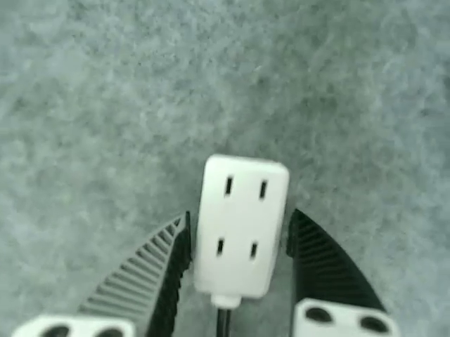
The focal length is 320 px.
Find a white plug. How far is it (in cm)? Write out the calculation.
Location: (244, 189)
Edge pixels: (197, 228), (278, 238)
Span in the image = √((278 - 197)² + (238 - 228)²) = 82 px
True span ≈ 2.9 cm
Distance from the camera = focal length × true span / span in the image = 320 × 2.9 / 82 = 11.3 cm
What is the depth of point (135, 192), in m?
0.12
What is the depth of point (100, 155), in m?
0.12
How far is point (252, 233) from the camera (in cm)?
11.2
